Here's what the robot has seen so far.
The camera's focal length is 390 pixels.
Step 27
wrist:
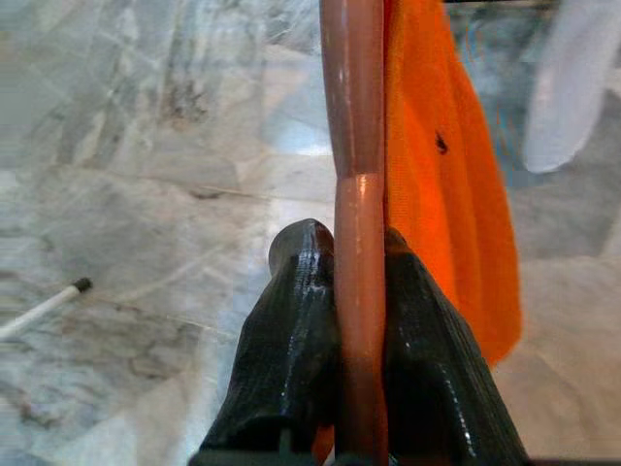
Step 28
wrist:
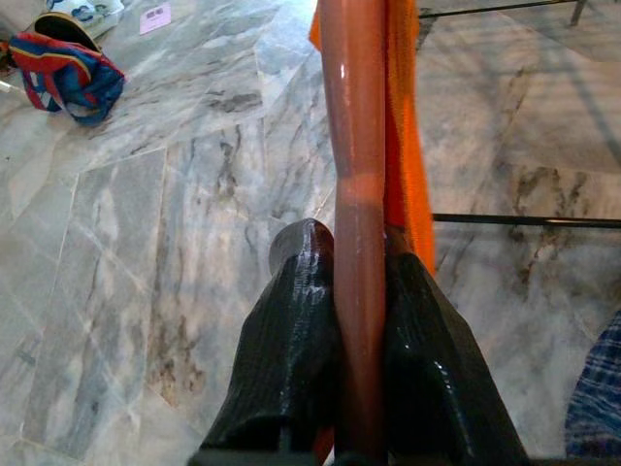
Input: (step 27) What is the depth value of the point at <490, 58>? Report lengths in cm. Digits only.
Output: 92.6
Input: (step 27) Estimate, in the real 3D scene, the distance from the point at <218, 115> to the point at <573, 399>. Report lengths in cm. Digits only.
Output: 95.2
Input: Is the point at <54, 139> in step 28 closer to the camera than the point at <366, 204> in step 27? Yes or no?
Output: no
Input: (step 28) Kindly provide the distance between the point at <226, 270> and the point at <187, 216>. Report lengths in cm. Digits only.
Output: 19.7
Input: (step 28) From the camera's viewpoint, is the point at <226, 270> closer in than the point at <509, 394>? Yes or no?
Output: no
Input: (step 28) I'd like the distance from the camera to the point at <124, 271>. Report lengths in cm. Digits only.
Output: 96.5
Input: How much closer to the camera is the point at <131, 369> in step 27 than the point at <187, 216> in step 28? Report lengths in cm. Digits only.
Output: 20.8
